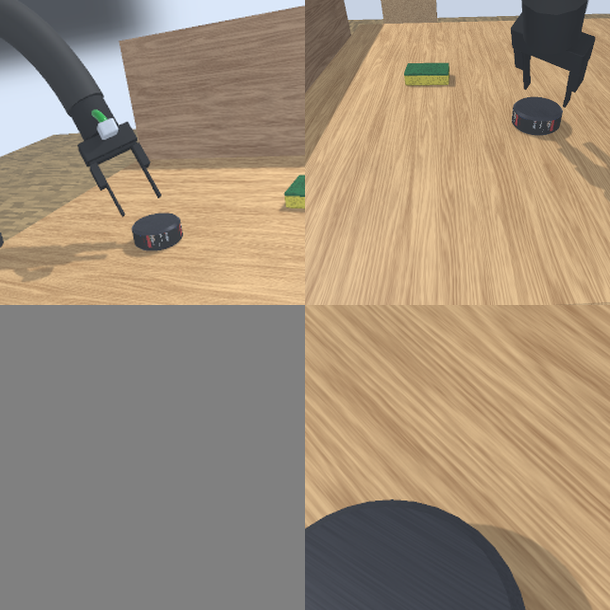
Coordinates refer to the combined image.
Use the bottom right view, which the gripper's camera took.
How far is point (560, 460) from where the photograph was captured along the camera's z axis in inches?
8.36

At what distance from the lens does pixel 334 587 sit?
163mm

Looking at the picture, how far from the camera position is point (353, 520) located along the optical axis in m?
0.171

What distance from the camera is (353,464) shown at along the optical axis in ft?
0.723

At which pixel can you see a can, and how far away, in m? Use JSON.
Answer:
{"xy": [389, 604], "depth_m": 0.159}

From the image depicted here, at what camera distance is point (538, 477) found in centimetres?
21.0

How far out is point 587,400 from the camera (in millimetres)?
223

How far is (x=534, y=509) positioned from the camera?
205mm
